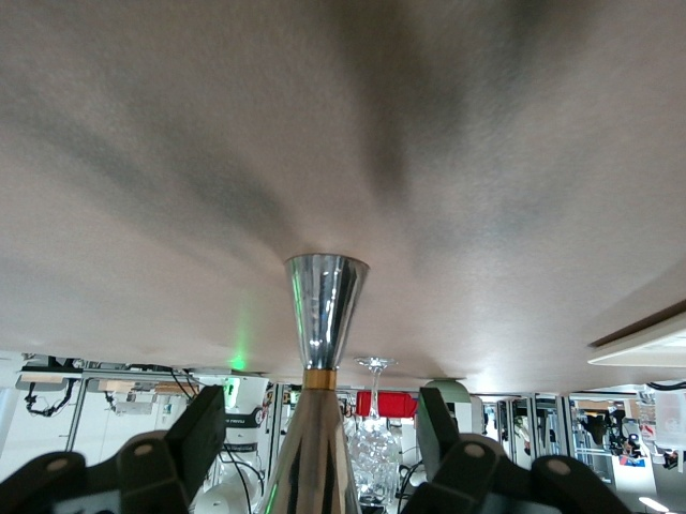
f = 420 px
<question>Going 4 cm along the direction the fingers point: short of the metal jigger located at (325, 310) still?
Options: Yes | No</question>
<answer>No</answer>
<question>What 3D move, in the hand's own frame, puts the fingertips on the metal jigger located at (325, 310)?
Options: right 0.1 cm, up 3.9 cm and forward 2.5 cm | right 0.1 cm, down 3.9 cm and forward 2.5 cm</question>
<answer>right 0.1 cm, up 3.9 cm and forward 2.5 cm</answer>
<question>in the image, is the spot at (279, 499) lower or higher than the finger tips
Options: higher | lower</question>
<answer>lower</answer>
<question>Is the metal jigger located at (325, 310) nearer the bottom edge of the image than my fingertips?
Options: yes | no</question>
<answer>no</answer>
